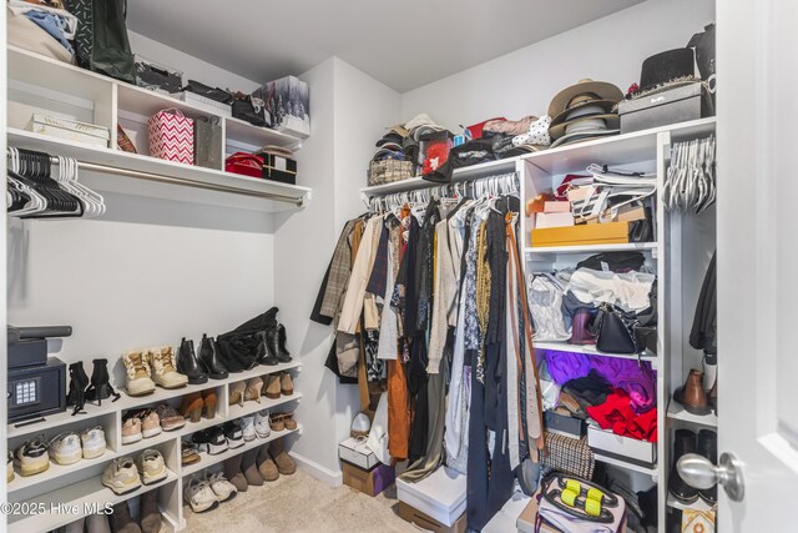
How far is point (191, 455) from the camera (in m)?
1.871
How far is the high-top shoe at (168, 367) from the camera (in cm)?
183.5
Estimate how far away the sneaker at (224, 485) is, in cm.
195.5
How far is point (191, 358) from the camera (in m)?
1.949
